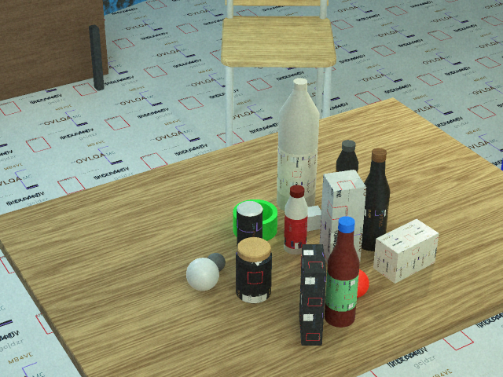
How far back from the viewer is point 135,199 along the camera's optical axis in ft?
7.48

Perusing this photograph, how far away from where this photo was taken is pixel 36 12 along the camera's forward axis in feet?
14.10

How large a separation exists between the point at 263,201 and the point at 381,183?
287 millimetres

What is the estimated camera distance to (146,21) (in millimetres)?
5141

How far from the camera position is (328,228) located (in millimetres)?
2034

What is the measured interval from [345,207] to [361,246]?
0.535ft

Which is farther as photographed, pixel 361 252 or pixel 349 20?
pixel 349 20

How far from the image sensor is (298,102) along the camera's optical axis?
2105 millimetres

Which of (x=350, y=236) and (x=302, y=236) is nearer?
(x=350, y=236)

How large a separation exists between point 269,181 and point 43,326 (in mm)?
1176

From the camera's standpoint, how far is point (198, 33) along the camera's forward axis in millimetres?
5025

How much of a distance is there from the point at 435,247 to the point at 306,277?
0.40 meters

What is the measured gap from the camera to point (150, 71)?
4671mm

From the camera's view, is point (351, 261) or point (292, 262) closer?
point (351, 261)

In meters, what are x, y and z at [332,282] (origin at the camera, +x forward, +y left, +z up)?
(1.867, -0.153, -0.177)

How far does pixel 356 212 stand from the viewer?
2.01 meters

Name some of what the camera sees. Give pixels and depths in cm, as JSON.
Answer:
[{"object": "bottle", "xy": [342, 277], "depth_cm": 185.1}]

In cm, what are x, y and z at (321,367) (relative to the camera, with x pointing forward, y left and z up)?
(182.6, -12.8, -32.9)
